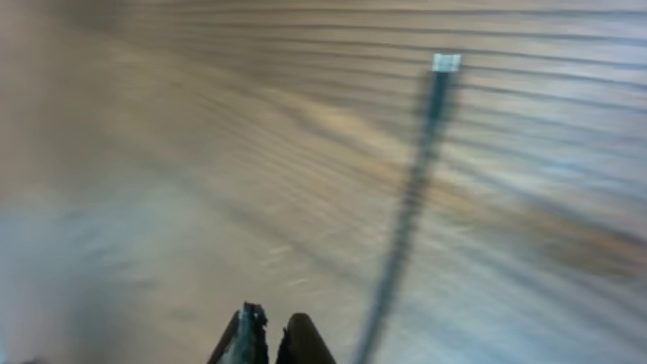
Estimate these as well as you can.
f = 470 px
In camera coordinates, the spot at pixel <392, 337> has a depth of 23.0 centimeters.
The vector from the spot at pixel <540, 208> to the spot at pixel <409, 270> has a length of 6.3 centimeters.
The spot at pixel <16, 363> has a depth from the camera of 53.5 centimeters.
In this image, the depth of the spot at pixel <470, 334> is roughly 20.7 centimeters.
